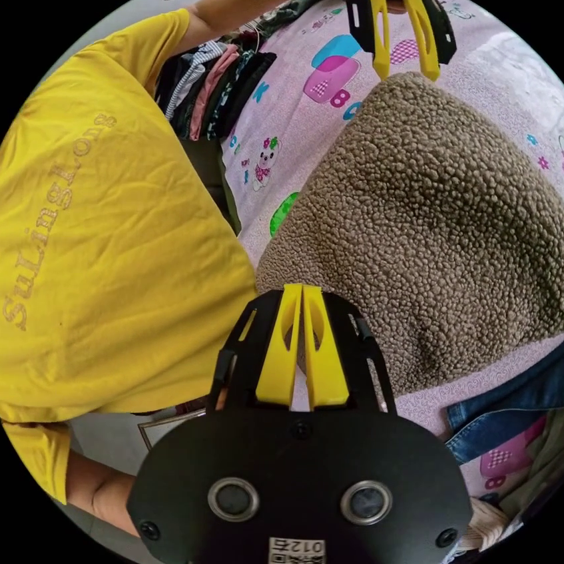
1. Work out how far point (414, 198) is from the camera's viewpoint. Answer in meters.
0.110 m.
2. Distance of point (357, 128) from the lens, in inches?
4.9 in.
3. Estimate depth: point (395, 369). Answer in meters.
0.162 m.
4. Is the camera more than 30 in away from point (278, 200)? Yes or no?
No.
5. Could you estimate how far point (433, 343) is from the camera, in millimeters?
124 mm.
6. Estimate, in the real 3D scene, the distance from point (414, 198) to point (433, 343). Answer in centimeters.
12.3 cm.
